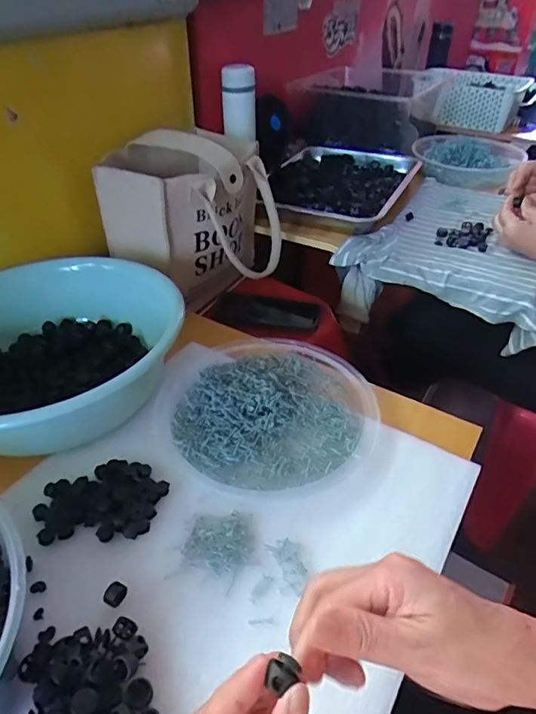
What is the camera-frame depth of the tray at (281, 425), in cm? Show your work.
Edges: (159, 413), (379, 413)
True size parallel to the image plane ≈ 25.3 cm
Size in the image = 379 - 159 = 220 px
Focal length ≈ 490 px
Distance = focal length × true size / size in the image = 490 × 25.3 / 220 = 56.4 cm
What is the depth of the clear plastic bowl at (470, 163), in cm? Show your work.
Edges: (414, 142), (527, 161)
True size parallel to the image plane ≈ 22.8 cm
Size in the image = √((527 - 414)² + (161 - 142)²) = 115 px
Distance = focal length × true size / size in the image = 490 × 22.8 / 115 = 97.1 cm
